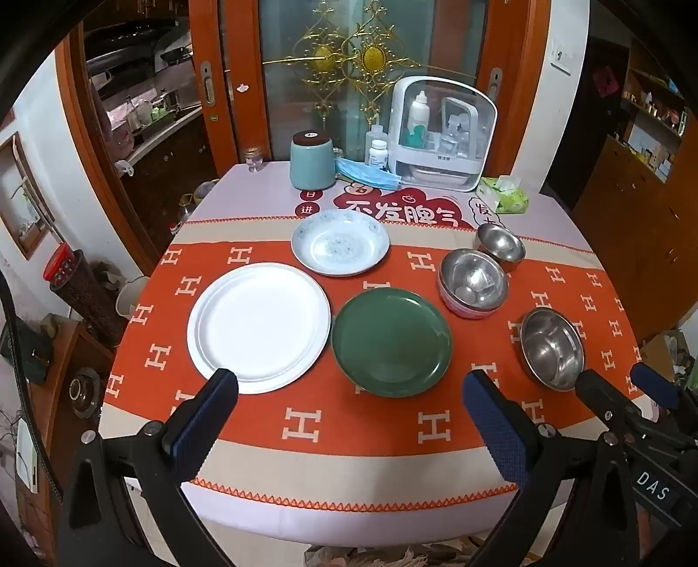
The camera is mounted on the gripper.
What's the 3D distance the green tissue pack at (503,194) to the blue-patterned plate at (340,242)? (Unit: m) My estimate is 0.455 m.
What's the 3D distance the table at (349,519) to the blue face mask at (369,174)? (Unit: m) My estimate is 0.693 m.
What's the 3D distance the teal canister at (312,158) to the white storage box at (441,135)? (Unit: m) My estimate is 0.334 m.
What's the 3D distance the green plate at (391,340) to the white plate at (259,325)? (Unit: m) My estimate is 0.200 m.
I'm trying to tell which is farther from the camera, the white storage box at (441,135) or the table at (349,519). That's the white storage box.
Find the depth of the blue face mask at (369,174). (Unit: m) About 0.625 m from the camera.
